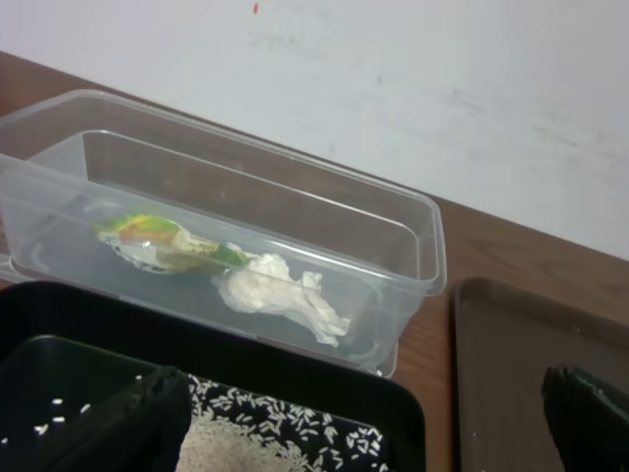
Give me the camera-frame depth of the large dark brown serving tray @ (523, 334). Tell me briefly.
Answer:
0.423 meters from the camera.
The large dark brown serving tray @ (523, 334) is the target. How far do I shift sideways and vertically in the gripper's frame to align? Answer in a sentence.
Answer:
To center the large dark brown serving tray @ (523, 334) on the tool axis, the gripper moves 0.158 meters right and 0.203 meters down.
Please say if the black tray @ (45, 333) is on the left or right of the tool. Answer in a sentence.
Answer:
The answer is left.
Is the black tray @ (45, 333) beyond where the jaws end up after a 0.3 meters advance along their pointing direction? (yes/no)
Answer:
No
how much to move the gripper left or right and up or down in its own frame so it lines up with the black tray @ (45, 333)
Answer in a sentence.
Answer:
In the gripper's frame, pointing the fingers straight at the black tray @ (45, 333) calls for a shift of 0.205 meters left and 0.103 meters down.
